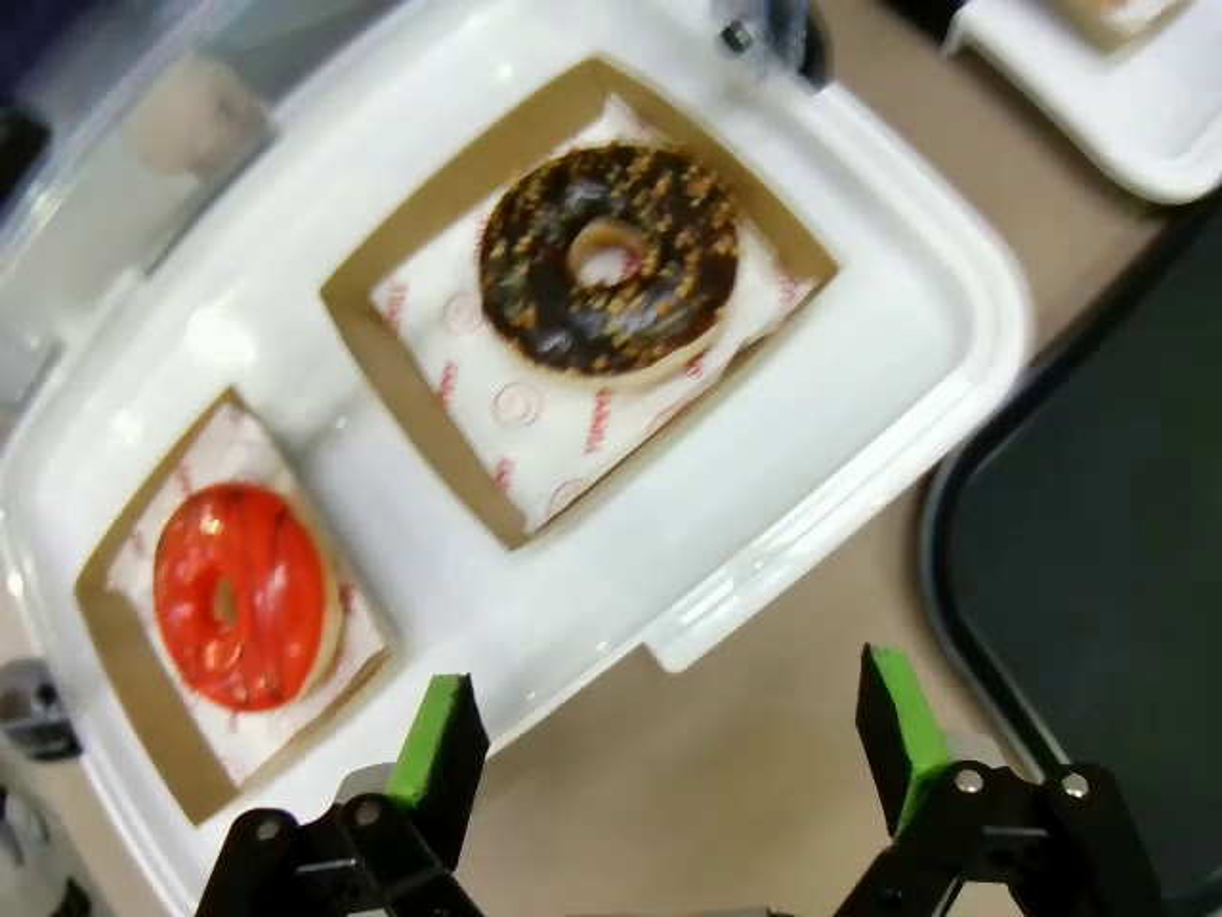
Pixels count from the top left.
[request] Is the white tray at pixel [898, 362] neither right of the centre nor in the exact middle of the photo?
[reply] No.
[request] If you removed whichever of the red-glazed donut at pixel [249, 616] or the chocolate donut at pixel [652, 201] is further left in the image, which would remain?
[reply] The chocolate donut.
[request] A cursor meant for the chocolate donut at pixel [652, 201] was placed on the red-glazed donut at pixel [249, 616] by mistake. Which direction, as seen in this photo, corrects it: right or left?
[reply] Right.
